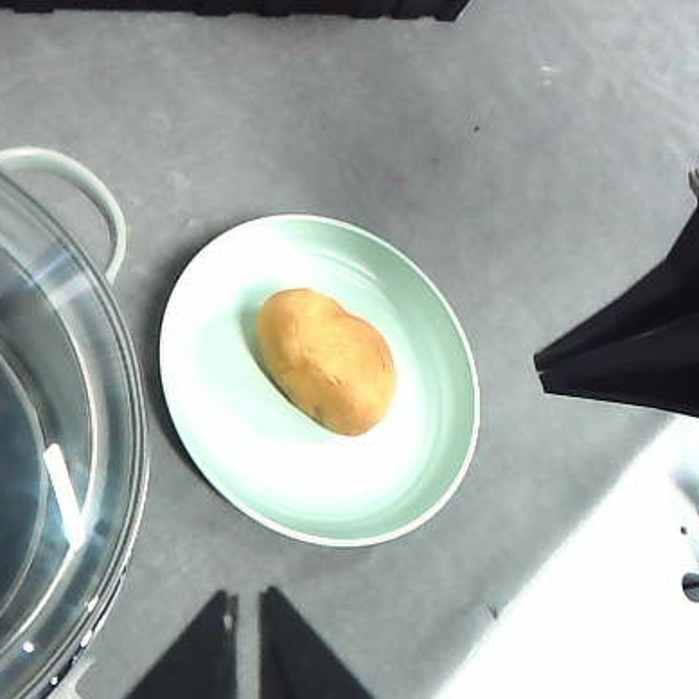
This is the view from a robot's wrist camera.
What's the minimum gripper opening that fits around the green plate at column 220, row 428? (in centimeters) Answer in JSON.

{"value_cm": 20.2}

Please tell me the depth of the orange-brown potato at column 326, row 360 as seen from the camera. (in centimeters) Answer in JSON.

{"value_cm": 44.9}

